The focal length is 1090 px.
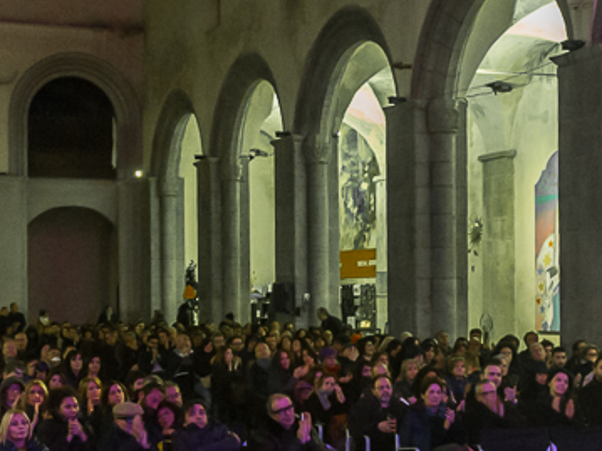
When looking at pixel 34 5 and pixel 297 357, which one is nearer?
pixel 297 357

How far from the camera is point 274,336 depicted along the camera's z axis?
15.3 m

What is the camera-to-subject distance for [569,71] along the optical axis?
1319 centimetres

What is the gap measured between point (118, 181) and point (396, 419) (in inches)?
736

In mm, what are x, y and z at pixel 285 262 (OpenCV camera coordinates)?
(-292, 666, 19614)

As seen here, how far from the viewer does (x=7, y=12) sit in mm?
25440

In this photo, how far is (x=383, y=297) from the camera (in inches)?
1090

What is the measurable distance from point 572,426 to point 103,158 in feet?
67.0

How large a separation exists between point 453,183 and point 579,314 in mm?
3608

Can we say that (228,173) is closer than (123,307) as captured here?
Yes

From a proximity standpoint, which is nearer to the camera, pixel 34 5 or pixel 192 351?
pixel 192 351

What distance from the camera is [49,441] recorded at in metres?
7.04

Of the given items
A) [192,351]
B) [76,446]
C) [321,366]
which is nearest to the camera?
[76,446]

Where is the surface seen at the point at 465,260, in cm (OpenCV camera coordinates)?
(237, 53, 1635)

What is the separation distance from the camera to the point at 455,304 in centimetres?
1607

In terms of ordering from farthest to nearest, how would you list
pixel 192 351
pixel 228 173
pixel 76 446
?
1. pixel 228 173
2. pixel 192 351
3. pixel 76 446

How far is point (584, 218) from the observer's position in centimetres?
1310

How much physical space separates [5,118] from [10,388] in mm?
19224

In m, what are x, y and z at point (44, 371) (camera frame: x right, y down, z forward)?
(-2.67, 1.52, 11.16)

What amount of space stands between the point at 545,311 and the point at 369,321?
5100 mm

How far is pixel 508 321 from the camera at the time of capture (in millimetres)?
23372

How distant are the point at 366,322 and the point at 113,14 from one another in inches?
384

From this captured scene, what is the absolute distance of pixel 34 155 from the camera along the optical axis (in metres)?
26.3
